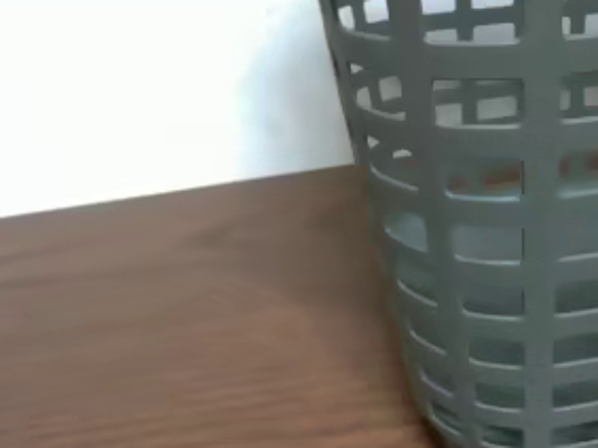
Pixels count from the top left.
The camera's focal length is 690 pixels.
Q: Estimate how far from the lens pixel x=227, y=427 is. Reply in plain English.
A: The depth is 0.36m.
Q: Estimate the distance from the camera to pixel x=269, y=324. Reply in plain English.
A: Estimated at 0.43m.
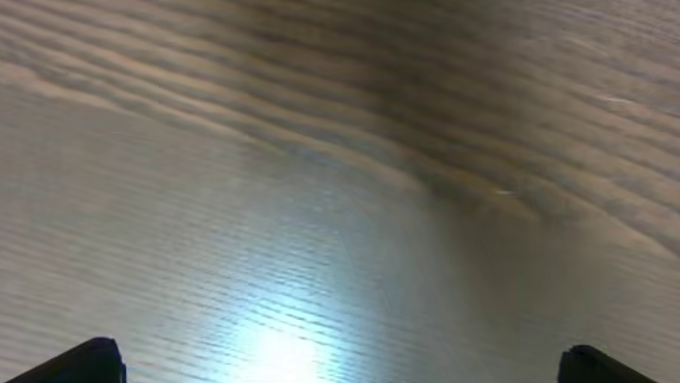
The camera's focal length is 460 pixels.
Q: Estimate how far from the lens pixel x=607, y=369 is. Reply in plain English.
A: The depth is 0.08m.
Q: Estimate the distance from the camera to pixel x=377, y=317. Reply in plain English.
A: Estimated at 0.24m.
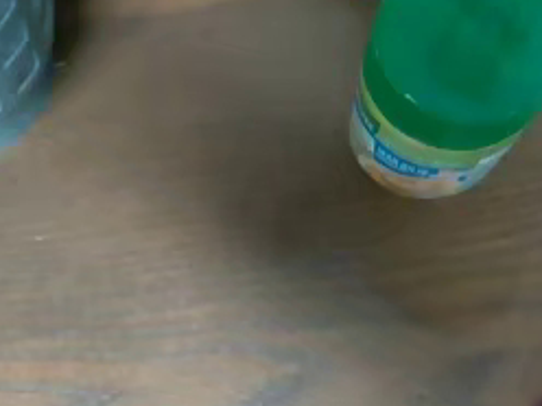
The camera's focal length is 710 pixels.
Q: Estimate how far from the lens pixel x=84, y=260 is. Reply in plain English.
A: The depth is 0.31m.
Q: Estimate the distance from the camera to pixel x=243, y=75. Reply in plain English.
A: Estimated at 0.34m.
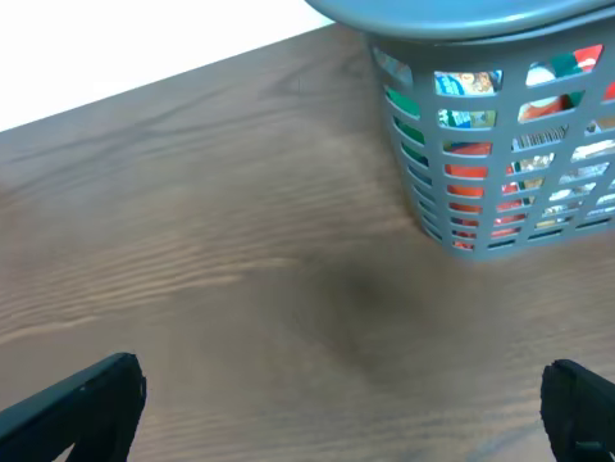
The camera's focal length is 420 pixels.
Q: Estimate how far from the lens pixel x=26, y=194 is. Reply in plain English.
A: The depth is 0.58m.
Q: Estimate the distance from the camera to pixel x=598, y=217. Reply in plain English.
A: Estimated at 0.29m.
